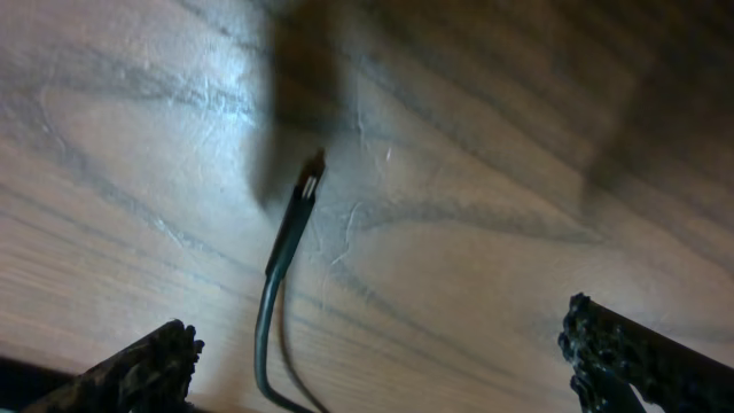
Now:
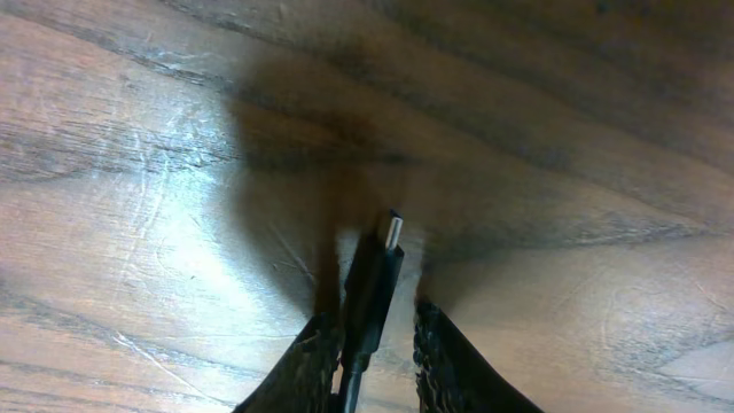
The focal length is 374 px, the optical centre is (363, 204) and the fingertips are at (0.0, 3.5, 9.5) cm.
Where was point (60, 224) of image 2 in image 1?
[136, 131]
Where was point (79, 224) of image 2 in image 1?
[150, 134]
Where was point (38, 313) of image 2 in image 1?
[105, 191]
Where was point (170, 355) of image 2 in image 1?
[192, 242]
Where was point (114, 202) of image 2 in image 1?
[179, 123]
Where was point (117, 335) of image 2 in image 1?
[157, 220]
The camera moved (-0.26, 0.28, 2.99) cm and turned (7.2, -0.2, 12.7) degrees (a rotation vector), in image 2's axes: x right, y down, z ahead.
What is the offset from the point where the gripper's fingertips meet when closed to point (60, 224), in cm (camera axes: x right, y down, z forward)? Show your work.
Same point in image 1: (136, 131)
Lens distortion: small
With the camera's turn undone = (136, 131) rotated by (-7.2, 0.2, -12.7) degrees = (134, 229)
Shift in x = 134 - 60 = 74 px
Pixels from centre = 134 - 363 = -229 px
Depth = (focal length * move right - pixels from centre * move ahead) / shift = (374 * (-0.26) - (-229) * 2.99) / 74 = (-97.24 - (-684.71)) / 74 = 587.47 / 74 = 7.9 cm
Right of the camera = (x - centre x) * depth / focal length = (60 - 363) * 7.9 / 374 = -6.4 cm
Down from the camera = (y - centre y) * depth / focal length = (224 - 204) * 7.9 / 374 = 0.4 cm
Offset = (right, down, depth) - fingertips = (-6.4, 0.4, 7.9) - (0.0, 3.5, 9.5) = (-6.4, -3.1, -1.6) cm
Between the fingers? no
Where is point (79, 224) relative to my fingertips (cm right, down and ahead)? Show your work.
Same point in image 1: (150, 134)
Lens distortion: small
With the camera's turn undone = (150, 134) rotated by (-7.2, 0.2, -12.7) degrees = (148, 229)
Shift in x = 148 - 79 = 69 px
Pixels from centre = 148 - 363 = -215 px
Depth = (focal length * move right - pixels from centre * move ahead) / shift = (374 * (-0.26) - (-215) * 2.99) / 69 = (-97.24 - (-642.85)) / 69 = 545.61 / 69 = 7.9 cm
Right of the camera = (x - centre x) * depth / focal length = (79 - 363) * 7.9 / 374 = -6.0 cm
Down from the camera = (y - centre y) * depth / focal length = (224 - 204) * 7.9 / 374 = 0.4 cm
Offset = (right, down, depth) - fingertips = (-6.0, 0.4, 7.9) - (0.0, 3.5, 9.5) = (-6.0, -3.1, -1.6) cm
Between the fingers? no
